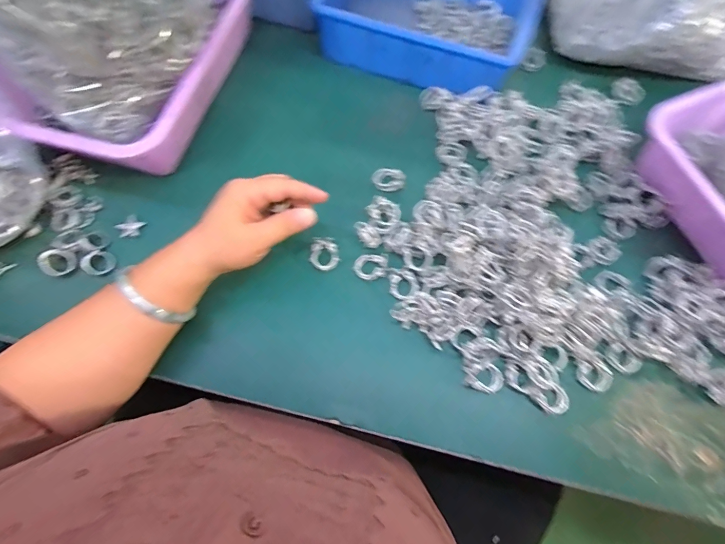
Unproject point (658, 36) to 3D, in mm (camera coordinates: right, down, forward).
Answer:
(336, -267, 418)

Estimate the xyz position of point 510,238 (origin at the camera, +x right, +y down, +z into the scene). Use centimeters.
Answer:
(14.4, -3.2, 35.6)

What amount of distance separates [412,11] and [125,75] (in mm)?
375

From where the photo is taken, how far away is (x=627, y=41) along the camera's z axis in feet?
1.402

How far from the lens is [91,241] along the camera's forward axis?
0.373 metres

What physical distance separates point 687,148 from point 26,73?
648mm

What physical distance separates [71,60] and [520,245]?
0.421 m

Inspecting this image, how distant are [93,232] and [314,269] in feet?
0.756

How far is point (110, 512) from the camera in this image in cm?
18.0

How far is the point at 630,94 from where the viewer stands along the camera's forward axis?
46.0cm

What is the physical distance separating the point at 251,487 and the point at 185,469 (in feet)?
0.129

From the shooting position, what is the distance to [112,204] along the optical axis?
0.394m

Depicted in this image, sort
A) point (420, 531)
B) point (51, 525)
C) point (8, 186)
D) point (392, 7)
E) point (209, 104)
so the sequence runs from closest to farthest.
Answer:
1. point (51, 525)
2. point (420, 531)
3. point (8, 186)
4. point (209, 104)
5. point (392, 7)

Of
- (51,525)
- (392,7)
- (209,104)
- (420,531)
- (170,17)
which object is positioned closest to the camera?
(51,525)

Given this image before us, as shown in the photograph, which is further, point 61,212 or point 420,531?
point 61,212

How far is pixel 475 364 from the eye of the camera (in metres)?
0.338

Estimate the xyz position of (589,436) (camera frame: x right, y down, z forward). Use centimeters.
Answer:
(20.7, 15.0, 33.5)

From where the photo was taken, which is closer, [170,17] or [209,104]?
[170,17]

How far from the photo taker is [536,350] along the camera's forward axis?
0.337m

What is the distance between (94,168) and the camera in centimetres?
40.6

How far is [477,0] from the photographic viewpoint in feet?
1.629

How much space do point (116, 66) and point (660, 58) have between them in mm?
589
